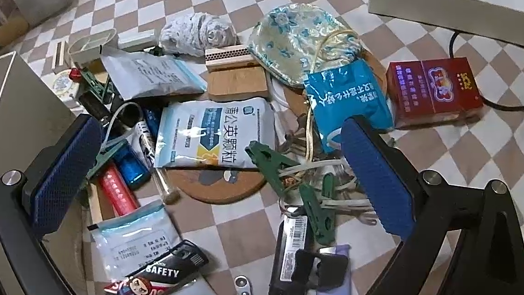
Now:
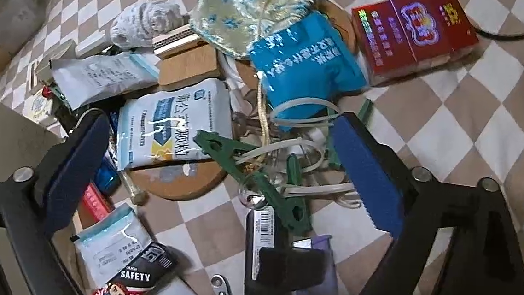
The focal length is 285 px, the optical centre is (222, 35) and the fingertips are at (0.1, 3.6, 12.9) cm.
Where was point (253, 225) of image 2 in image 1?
[286, 231]
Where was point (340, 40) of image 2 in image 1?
[378, 86]
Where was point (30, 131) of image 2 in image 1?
[57, 111]
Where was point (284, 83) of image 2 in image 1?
[332, 113]
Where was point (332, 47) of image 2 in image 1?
[373, 91]
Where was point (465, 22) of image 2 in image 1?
[475, 89]
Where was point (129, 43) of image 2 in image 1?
[177, 48]
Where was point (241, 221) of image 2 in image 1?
[273, 227]
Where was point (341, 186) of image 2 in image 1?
[366, 204]
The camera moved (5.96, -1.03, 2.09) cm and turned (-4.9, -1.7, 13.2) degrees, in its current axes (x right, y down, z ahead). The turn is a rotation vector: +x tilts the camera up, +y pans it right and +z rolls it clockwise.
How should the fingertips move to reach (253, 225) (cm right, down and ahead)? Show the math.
Match in image 1: (286, 231)
Lens distortion: too large to triangulate
Estimated depth: about 15.0 cm
Right of the camera: about 2.0 cm
Down from the camera: about 11.9 cm
Offset = (right, down, depth) - fingertips = (2.0, 11.9, 15.0) - (0.1, 3.6, 12.9) = (1.9, 8.3, 2.1) cm
Between the fingers? no
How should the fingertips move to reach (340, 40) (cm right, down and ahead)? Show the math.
Match in image 1: (378, 86)
Lens distortion: too large to triangulate
Estimated depth: about 18.9 cm
Right of the camera: about 8.3 cm
Down from the camera: about 0.4 cm
Offset = (right, down, depth) - fingertips = (8.3, 0.4, 18.9) - (0.1, 3.6, 12.9) = (8.2, -3.2, 6.0) cm
Between the fingers? no
